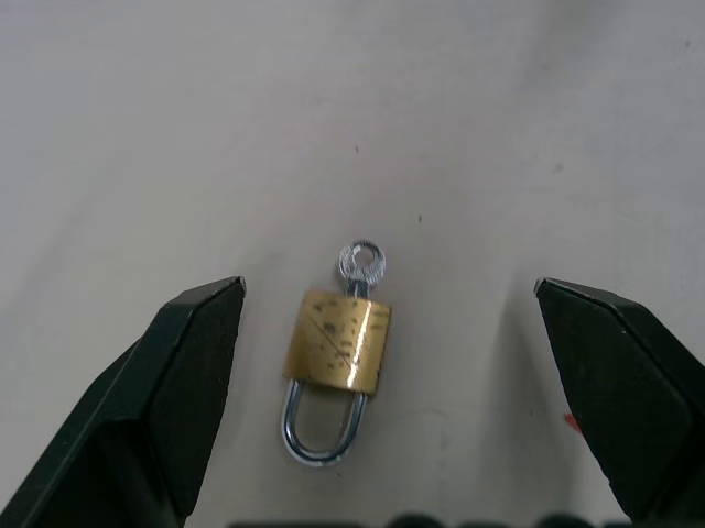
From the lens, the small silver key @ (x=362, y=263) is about 11 centimeters away.
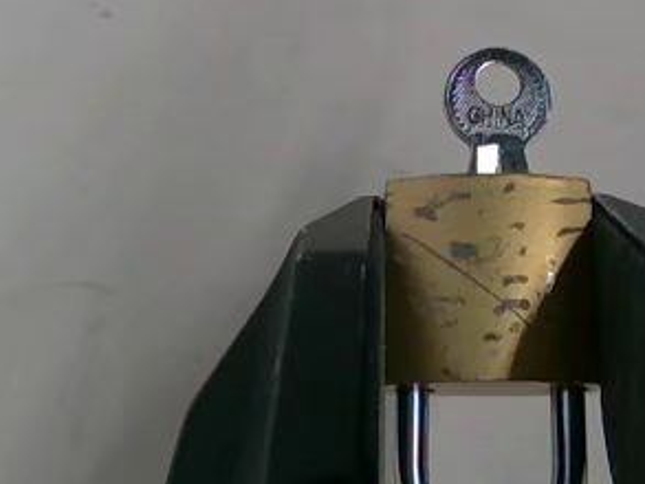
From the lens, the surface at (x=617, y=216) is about 9 centimeters away.
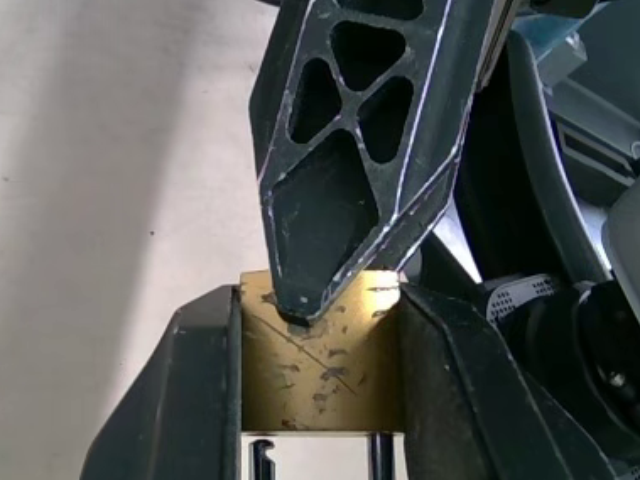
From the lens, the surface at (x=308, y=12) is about 8 centimeters away.
